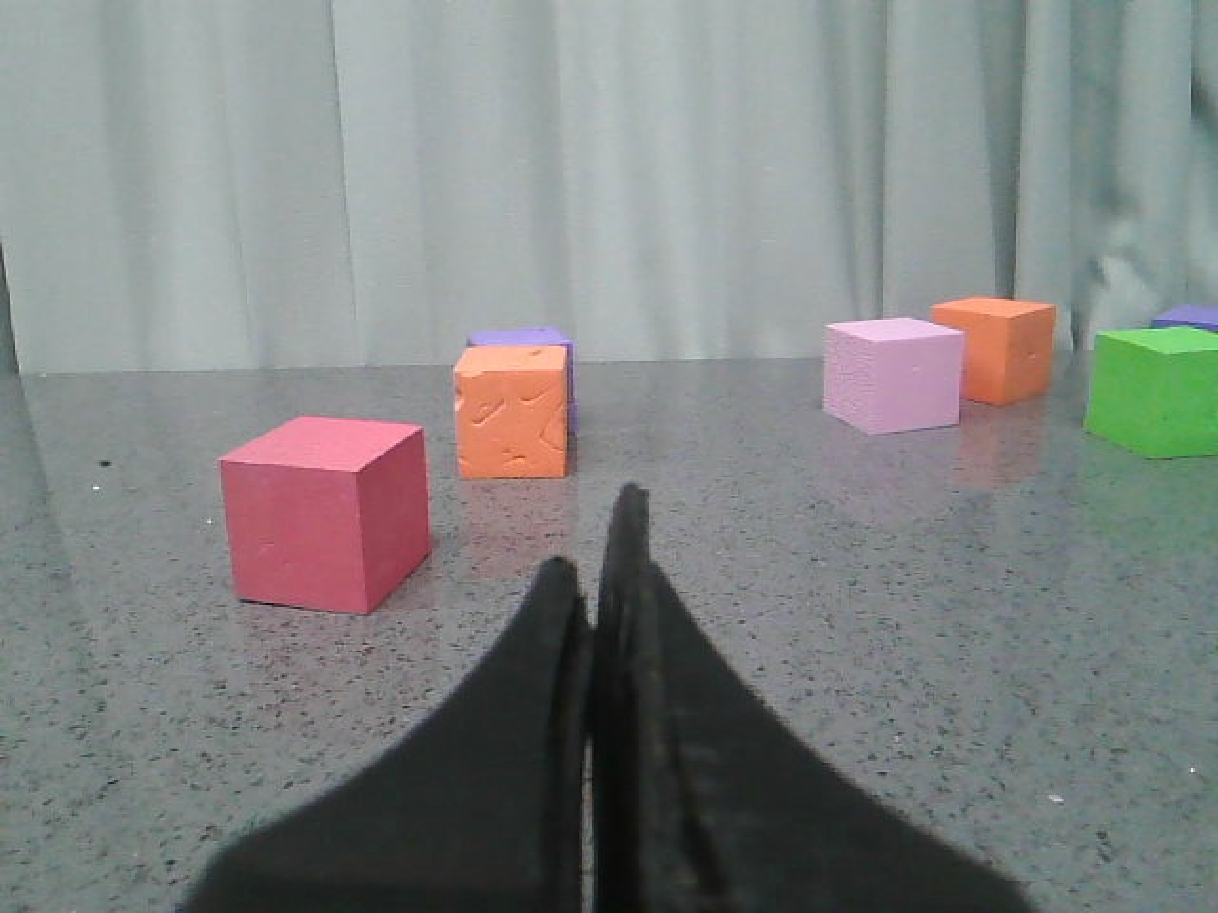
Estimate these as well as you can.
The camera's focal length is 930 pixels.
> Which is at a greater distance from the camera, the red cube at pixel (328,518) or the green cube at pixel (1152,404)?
The green cube.
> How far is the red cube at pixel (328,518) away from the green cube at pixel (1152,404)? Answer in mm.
439 millimetres.
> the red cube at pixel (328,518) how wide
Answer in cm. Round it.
8 centimetres.
